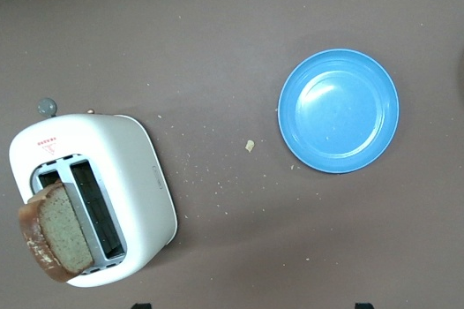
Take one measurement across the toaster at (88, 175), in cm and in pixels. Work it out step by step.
True size ≈ 21.6 cm
Edge pixels: (64, 114), (128, 275)
Size in the image = sqrt((128 - 64)^2 + (275 - 114)^2) = 173 px
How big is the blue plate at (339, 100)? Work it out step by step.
True size ≈ 20.0 cm
Edge pixels: (338, 48), (338, 172)
Size in the image = 172 - 48 = 124 px
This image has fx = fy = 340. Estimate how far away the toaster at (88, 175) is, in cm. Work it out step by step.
Depth = focal length * true size / size in the image = 340 * 21.6 / 173 = 42.5 cm
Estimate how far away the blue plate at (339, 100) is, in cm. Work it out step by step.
Depth = focal length * true size / size in the image = 340 * 20.0 / 124 = 54.8 cm
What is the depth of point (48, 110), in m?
0.426
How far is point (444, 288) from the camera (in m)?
0.628
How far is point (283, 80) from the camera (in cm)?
56.9
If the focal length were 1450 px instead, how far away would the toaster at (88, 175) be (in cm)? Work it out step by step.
Depth = focal length * true size / size in the image = 1450 * 21.6 / 173 = 181.0 cm
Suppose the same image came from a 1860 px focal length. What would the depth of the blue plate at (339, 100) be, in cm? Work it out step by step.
Depth = focal length * true size / size in the image = 1860 * 20.0 / 124 = 300.0 cm
